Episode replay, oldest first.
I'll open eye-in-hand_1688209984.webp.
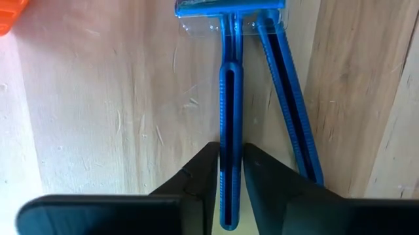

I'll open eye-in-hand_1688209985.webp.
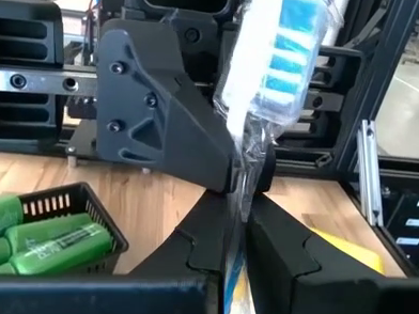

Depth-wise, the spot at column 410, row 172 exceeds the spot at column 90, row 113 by 44.2 cm.
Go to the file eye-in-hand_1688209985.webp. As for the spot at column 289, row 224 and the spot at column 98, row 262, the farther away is the spot at column 98, row 262.
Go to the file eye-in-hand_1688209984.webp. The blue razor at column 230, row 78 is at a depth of 8.9 cm.
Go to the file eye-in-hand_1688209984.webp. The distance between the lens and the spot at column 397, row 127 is 10.1 cm.
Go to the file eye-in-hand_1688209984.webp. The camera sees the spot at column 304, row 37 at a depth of 9.1 cm.
